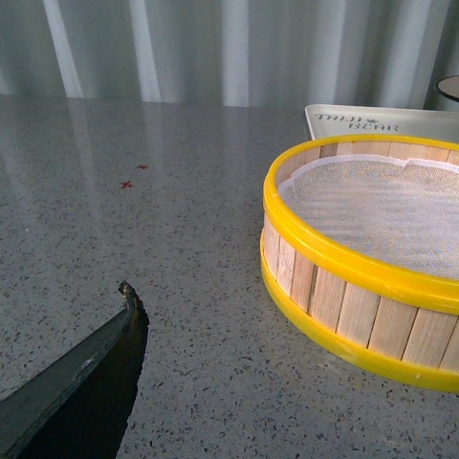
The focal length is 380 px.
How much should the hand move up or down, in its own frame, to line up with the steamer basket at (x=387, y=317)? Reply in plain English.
The gripper's vertical error to the steamer basket at (x=387, y=317), expressed in its own frame, is 2.4 in down.

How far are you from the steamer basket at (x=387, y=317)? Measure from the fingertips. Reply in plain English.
The steamer basket at (x=387, y=317) lies roughly 4.0 in from the fingertips.

